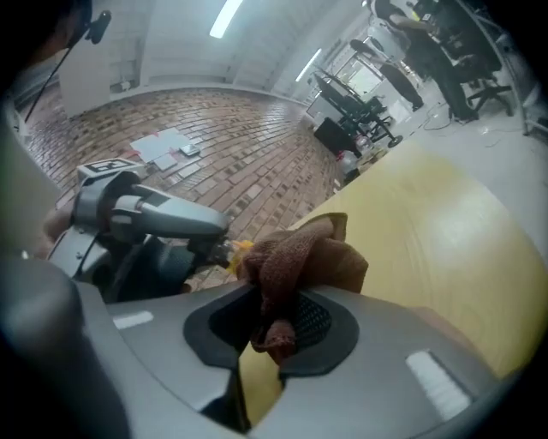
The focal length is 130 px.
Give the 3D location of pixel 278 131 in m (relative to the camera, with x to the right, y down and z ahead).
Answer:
(0.050, -0.934, 1.313)

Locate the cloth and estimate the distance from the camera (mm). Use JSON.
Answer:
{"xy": [300, 258], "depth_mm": 82}

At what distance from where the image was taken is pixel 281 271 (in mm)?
81

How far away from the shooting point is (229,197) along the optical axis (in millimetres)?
595

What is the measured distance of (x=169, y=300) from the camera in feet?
0.16

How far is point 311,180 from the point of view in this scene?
43.32 inches

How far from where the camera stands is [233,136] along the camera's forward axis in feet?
2.77

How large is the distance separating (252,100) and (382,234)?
7.236 ft

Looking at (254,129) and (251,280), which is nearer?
(251,280)

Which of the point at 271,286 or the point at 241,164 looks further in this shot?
the point at 241,164

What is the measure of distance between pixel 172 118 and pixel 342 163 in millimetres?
1951

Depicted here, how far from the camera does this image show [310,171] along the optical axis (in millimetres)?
1180

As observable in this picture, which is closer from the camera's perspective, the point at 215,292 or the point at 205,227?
the point at 215,292

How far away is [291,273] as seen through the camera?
8.0cm

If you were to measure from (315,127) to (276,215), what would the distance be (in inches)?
88.81

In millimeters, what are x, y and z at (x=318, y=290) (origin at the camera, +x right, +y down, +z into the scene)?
(30, 50, 76)

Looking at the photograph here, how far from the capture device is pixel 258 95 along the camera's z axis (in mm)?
1824

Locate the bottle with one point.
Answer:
(242, 249)

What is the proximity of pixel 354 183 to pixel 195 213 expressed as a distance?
413 mm
